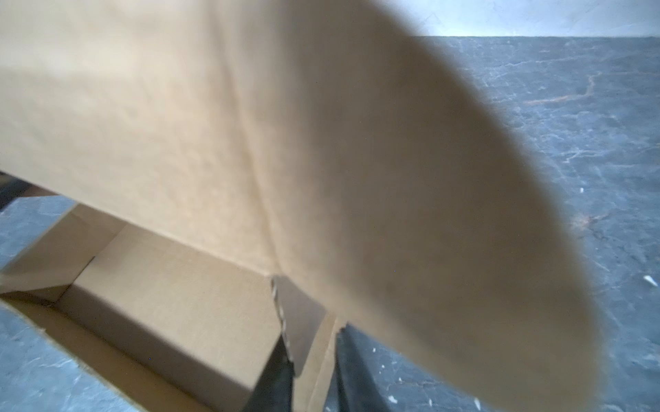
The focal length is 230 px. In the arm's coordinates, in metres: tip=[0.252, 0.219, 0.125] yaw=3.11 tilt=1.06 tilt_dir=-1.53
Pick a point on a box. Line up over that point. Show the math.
Box: pixel (159, 313)
Spot straight below the gripper: (331, 354)
Gap right in the image ~ -0.160 m
Gap up in the image ~ 0.032 m
Image right, in the arm's axes = (cos(yaw), sin(yaw)) = (cos(3.11), sin(3.11)) = (-1.000, 0.032)
Image up, in the arm's axes = (-sin(yaw), cos(yaw)) = (-0.032, -1.000)
Move = gap right * image right + gap up * image up = -0.160 * (-1.000, 0.032) + 0.032 * (-0.032, -1.000) = (0.159, -0.037) m
New position = tip + move = (0.252, 0.219) + (0.159, -0.037) = (0.411, 0.182) m
Length of the move = sqrt(0.159**2 + (-0.037)**2) = 0.163 m
Lined up already (within 0.02 m)? 0.163 >= 0.02, so no
